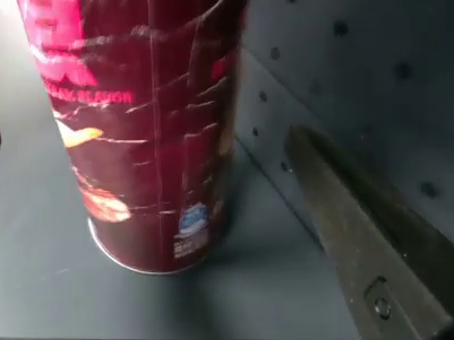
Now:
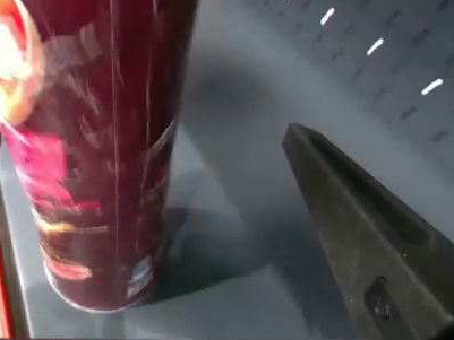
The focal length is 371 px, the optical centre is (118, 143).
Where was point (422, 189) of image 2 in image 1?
[298, 296]
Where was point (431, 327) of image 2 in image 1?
on the gripper
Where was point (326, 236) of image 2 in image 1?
on the gripper
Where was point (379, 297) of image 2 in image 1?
on the gripper
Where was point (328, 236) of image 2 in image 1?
on the gripper
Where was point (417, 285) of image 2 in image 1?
on the gripper
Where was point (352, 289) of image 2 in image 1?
on the gripper
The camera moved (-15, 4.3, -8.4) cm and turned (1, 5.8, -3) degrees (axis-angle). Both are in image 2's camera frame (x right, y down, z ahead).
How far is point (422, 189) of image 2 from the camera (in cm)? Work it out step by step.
In image 1: (298, 296)
Lens distortion: too large to triangulate
Depth: about 25.2 cm
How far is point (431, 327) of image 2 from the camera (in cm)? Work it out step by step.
In image 1: it moves with the camera, so can't triangulate
Depth: about 6.4 cm
